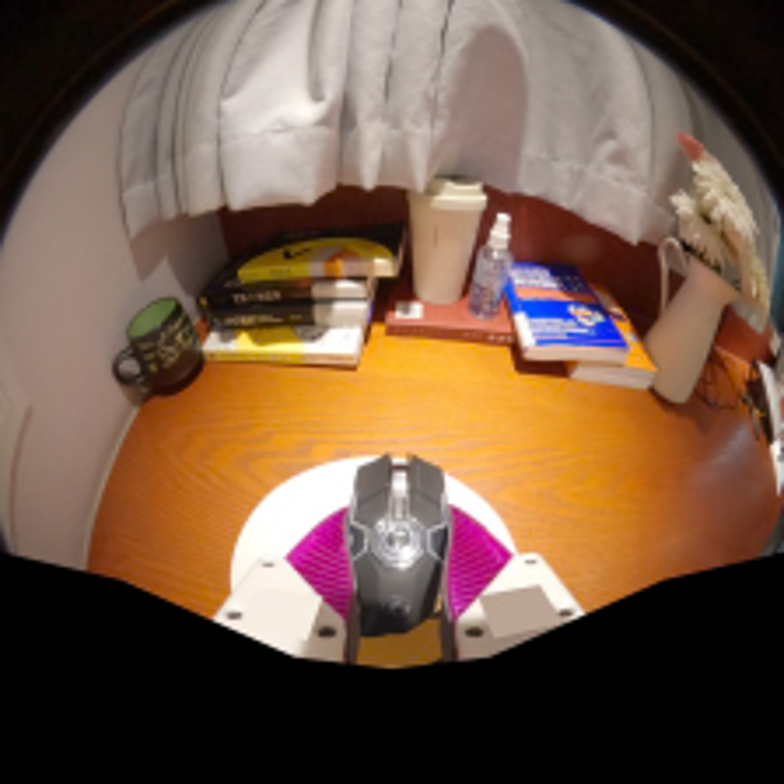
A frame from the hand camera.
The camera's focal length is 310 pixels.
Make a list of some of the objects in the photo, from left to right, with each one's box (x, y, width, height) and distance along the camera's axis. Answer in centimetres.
1. black mug: [112, 298, 91, 98]; 27.6 cm
2. yellow black book: [200, 220, 206, 81]; 34.5 cm
3. white round plate: [231, 455, 283, 137]; 23.5 cm
4. red book: [385, 276, 129, 70]; 37.4 cm
5. white travel cup: [406, 178, 80, 126]; 29.1 cm
6. clear spray bottle: [469, 214, 42, 104]; 31.3 cm
7. blue book: [504, 262, 126, 102]; 33.9 cm
8. orange book: [567, 284, 91, 104]; 30.4 cm

